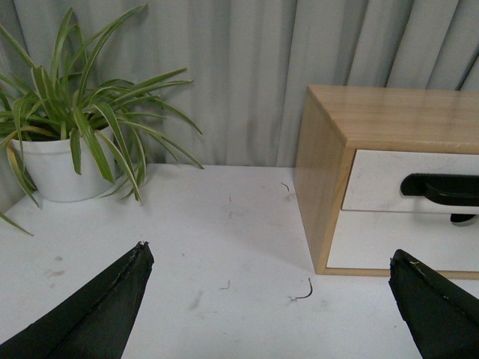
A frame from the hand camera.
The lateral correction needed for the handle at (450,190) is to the right.
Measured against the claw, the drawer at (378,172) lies right.
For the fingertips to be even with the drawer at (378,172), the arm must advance 8.6 in.
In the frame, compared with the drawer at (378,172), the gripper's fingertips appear lower.
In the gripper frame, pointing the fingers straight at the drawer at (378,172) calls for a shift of 5.8 in to the right and 3.4 in down.
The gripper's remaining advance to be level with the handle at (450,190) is 8.0 in.
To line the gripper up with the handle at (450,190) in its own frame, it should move 8.9 in to the right and 4.0 in down.
